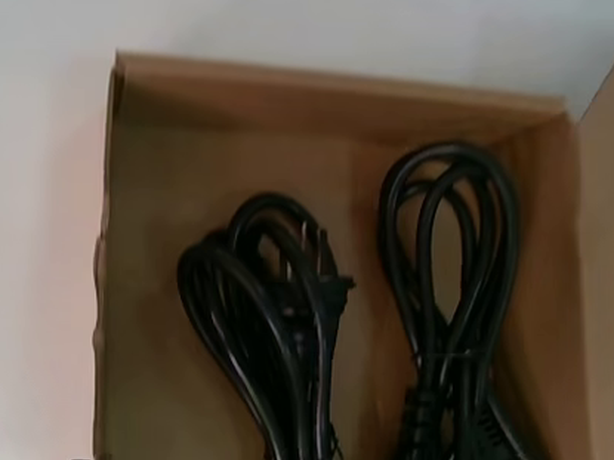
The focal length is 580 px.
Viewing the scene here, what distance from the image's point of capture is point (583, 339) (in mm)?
234

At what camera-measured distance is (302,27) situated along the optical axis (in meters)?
0.27

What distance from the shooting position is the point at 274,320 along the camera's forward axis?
200mm

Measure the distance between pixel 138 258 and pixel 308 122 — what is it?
0.289 ft

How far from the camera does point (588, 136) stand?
23.7cm

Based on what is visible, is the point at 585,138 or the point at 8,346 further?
the point at 585,138

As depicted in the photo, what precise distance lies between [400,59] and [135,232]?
0.15 meters

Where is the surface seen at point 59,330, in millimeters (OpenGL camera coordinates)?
(-96, -39, -216)

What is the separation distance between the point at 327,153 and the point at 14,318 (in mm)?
145

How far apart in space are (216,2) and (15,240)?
0.13 m

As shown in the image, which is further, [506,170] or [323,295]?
[506,170]

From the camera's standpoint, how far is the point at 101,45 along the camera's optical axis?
0.24 meters

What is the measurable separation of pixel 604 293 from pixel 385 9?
0.16 m

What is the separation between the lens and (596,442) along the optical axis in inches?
9.08

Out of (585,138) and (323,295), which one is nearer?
(323,295)

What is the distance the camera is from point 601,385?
23.2cm

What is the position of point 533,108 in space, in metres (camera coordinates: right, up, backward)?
(0.088, 0.047, -0.234)

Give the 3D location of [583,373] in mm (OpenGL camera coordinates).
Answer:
(108, -56, -234)

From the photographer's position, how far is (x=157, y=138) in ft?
0.77

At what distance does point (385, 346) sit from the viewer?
0.26 metres

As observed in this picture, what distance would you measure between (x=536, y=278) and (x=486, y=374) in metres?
0.05
